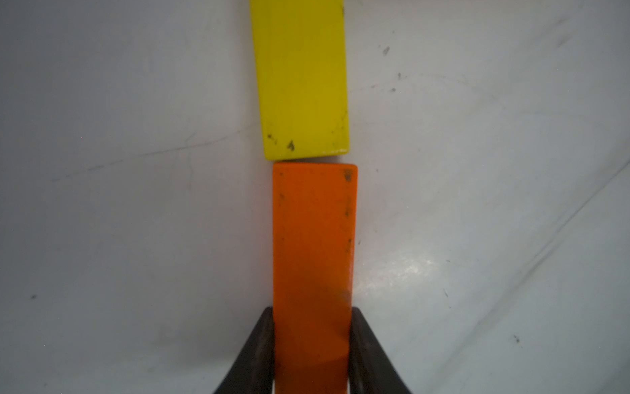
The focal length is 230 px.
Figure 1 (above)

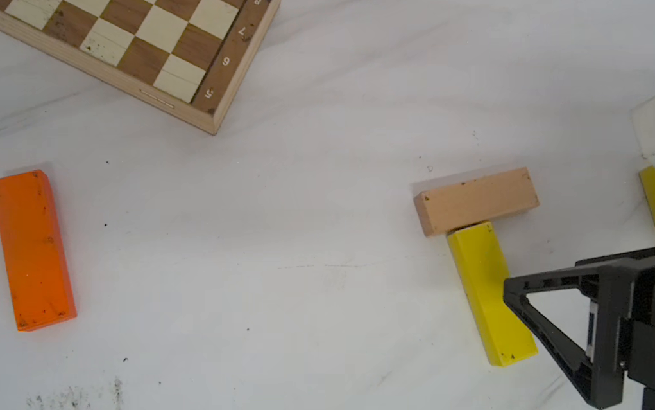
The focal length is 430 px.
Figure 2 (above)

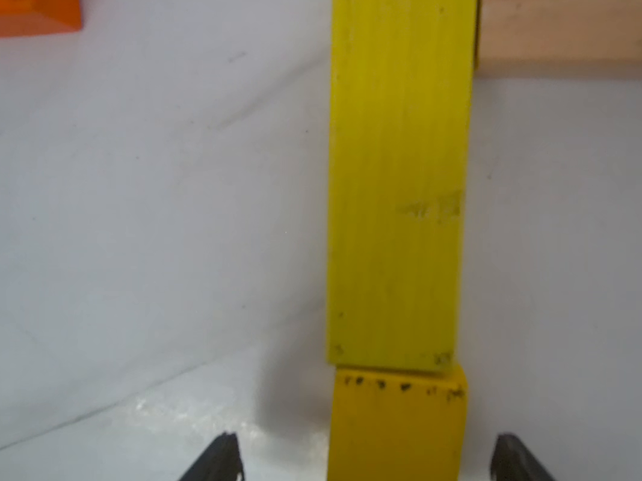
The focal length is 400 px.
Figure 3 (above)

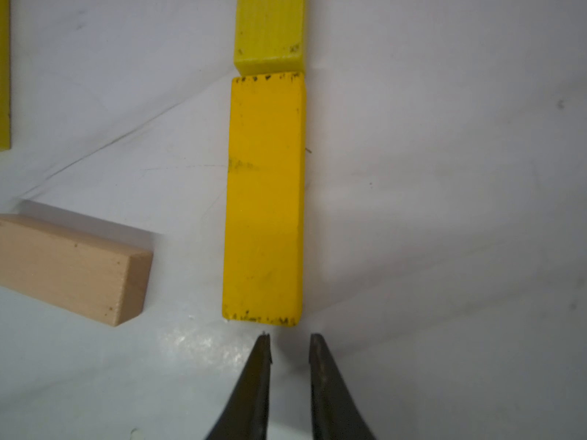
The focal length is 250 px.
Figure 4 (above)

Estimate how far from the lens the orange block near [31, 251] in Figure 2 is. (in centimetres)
24.6 centimeters
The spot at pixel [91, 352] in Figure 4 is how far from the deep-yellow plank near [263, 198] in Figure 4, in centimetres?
11.3 centimeters
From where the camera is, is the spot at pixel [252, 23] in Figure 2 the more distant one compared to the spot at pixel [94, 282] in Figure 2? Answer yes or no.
Yes
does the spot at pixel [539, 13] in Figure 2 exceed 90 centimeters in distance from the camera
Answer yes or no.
No
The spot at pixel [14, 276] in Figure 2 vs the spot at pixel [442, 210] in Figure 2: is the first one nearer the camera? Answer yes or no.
Yes
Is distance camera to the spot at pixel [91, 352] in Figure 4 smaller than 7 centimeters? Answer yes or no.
No
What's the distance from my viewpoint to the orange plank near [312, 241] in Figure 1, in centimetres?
7.6 centimeters
